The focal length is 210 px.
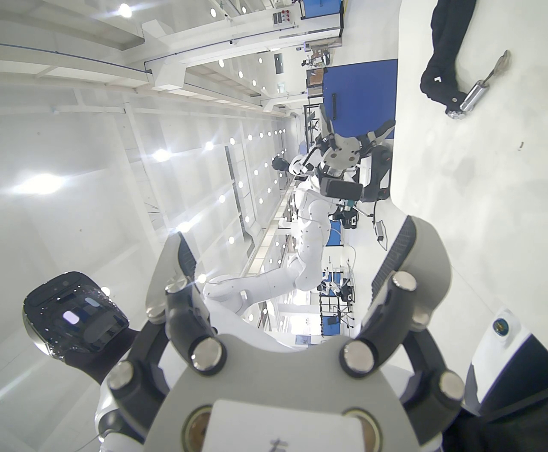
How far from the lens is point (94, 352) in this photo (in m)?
0.402

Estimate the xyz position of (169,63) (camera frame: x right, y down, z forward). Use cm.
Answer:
(-216.5, -292.2, 367.4)

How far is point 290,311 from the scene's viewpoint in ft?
18.261

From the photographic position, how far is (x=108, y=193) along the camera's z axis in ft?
9.820

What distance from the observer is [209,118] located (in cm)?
528.7

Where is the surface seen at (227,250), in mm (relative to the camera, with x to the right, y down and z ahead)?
(-1488, 930, 5656)

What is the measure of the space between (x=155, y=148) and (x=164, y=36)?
6.796 feet

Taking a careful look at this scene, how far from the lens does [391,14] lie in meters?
2.061

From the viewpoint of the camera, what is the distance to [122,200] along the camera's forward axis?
3.183 meters

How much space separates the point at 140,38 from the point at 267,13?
2.522 meters

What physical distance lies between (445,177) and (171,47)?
5.240 m

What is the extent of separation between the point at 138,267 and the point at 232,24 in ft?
16.310

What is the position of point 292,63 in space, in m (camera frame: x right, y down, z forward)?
(0.300, -4.701, 6.174)

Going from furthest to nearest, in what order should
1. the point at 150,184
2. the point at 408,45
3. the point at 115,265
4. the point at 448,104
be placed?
the point at 150,184 > the point at 115,265 > the point at 408,45 > the point at 448,104

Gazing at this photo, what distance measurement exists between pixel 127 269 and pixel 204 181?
8.492ft

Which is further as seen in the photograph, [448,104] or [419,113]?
[419,113]

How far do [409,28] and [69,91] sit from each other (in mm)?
4030

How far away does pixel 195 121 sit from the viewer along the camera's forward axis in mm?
4816

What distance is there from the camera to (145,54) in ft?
11.567

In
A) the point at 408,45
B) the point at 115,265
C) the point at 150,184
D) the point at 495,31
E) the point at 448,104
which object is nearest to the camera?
the point at 495,31

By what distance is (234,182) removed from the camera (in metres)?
6.200

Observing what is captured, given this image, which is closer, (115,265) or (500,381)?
(500,381)
